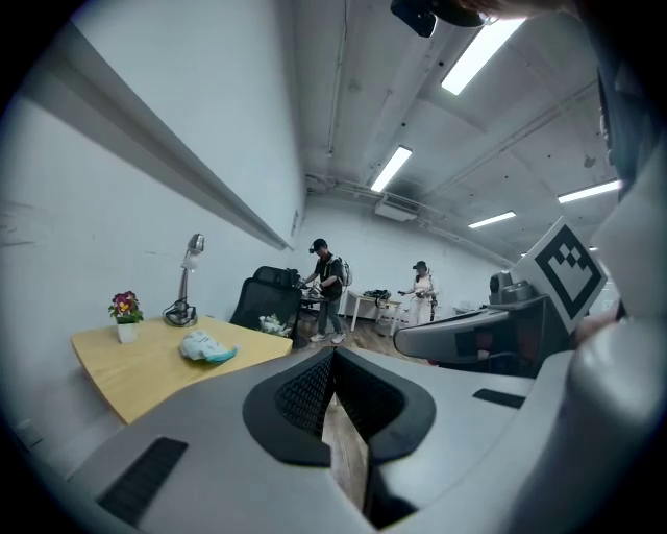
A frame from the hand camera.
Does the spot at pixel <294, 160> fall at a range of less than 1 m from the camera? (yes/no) No.
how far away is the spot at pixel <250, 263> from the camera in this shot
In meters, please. 1.83 m.
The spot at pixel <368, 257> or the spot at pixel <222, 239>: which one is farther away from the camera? The spot at pixel <368, 257>.
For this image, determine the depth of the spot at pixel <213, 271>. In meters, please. 1.11 m.
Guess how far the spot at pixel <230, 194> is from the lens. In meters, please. 0.97 m.
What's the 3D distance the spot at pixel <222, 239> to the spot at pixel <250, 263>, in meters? 0.70 m.
